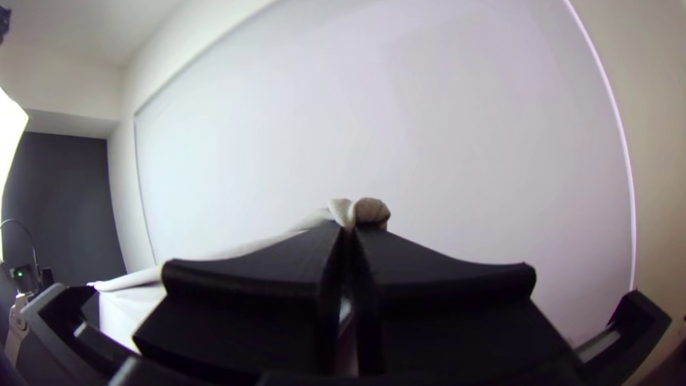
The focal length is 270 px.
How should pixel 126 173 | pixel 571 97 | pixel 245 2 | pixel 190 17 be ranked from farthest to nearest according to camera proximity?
pixel 126 173
pixel 190 17
pixel 245 2
pixel 571 97

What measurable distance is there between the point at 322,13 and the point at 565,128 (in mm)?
735

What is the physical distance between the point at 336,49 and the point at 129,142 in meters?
1.190

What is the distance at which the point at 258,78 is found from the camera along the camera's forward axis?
0.715 m

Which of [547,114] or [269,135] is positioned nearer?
[547,114]

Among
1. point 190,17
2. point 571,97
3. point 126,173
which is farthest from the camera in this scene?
point 126,173

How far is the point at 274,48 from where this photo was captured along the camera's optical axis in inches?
27.10

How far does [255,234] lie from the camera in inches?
30.29

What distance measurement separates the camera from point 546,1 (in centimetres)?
41.7

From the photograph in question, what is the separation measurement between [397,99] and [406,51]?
128mm

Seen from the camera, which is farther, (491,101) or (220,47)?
(220,47)

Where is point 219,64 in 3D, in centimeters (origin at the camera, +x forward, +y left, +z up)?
(76.5, 43.3, 43.0)

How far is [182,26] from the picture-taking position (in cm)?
82.1

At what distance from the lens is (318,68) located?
0.650 m

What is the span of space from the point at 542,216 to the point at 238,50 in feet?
3.337

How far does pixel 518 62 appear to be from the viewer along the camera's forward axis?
0.486 m

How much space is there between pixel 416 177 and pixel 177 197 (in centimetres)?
86.7

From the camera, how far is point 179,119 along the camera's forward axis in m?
0.855

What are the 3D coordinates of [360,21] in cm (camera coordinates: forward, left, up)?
(59.7, -4.6, 45.5)

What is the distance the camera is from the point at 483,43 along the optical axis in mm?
508

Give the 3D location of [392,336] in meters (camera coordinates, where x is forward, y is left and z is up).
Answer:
(0.037, -0.008, -0.023)

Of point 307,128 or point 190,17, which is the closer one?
point 307,128

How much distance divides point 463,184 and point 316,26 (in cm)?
58.3
